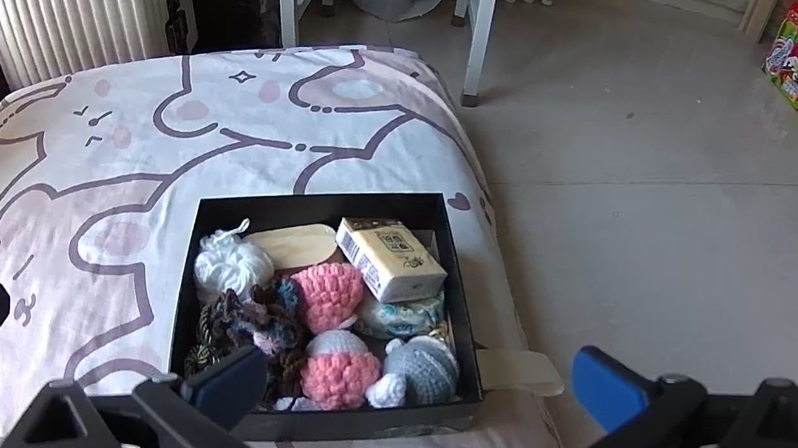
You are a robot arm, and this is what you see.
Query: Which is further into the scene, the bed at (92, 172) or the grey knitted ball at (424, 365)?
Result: the bed
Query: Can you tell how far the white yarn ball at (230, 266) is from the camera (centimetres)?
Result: roughly 32.5 cm
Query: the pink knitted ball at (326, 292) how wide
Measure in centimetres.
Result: roughly 4.5 cm
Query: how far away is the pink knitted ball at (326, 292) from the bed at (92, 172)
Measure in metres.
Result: roughly 0.358 m
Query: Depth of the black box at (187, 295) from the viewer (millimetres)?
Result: roughly 307 mm
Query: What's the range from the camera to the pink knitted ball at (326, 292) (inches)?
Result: roughly 12.9 in
